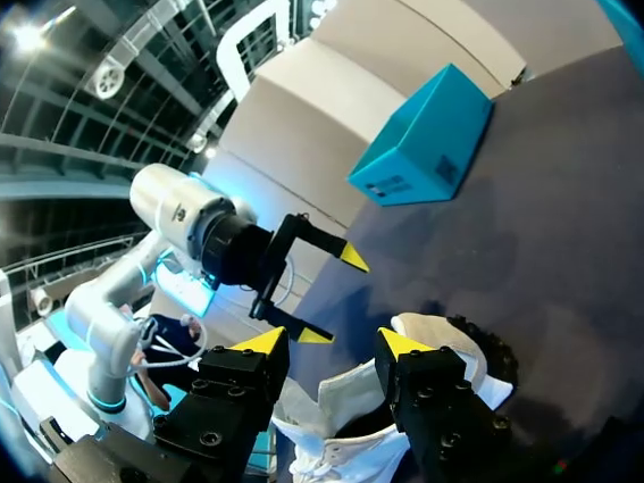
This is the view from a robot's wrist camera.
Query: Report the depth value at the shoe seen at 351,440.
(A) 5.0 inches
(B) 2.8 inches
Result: (A)
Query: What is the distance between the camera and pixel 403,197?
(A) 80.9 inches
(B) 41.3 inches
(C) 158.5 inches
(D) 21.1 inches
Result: (D)
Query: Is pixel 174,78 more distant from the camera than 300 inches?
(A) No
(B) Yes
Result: (A)
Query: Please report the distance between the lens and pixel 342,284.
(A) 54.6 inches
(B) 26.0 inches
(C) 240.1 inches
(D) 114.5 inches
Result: (B)
